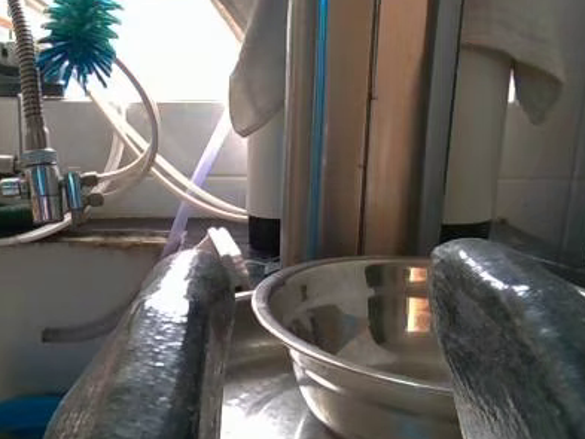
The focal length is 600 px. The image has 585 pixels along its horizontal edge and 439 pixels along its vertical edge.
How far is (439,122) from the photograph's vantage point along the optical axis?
1.225 ft

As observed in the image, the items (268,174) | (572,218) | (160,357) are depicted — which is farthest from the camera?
(572,218)

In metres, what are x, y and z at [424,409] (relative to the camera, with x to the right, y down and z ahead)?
(0.040, 0.058, 0.182)

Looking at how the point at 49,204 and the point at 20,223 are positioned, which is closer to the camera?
the point at 49,204

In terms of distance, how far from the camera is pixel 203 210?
1.741ft

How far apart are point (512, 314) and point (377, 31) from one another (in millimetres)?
310

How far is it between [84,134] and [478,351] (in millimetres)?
556

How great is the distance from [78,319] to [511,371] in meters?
0.555

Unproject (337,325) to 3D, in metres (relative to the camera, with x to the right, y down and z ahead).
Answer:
(0.019, 0.047, 0.267)

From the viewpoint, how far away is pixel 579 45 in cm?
61.1

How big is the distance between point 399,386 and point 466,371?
90 mm

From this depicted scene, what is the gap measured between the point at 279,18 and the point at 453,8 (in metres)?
0.135

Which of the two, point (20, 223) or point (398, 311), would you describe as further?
point (20, 223)

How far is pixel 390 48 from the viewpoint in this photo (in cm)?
36.0

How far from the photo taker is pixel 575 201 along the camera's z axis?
638mm

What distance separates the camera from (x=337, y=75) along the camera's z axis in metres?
0.365

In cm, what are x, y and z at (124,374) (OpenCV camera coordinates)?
(-1.8, 1.6, 6.0)

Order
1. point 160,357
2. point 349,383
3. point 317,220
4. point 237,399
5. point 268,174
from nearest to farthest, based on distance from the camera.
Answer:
point 160,357, point 349,383, point 237,399, point 317,220, point 268,174

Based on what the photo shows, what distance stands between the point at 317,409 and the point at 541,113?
0.365 metres

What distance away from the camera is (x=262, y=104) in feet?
1.496

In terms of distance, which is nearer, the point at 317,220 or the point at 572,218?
the point at 317,220

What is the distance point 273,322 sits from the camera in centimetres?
21.0

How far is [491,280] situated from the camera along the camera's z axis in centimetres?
8.0
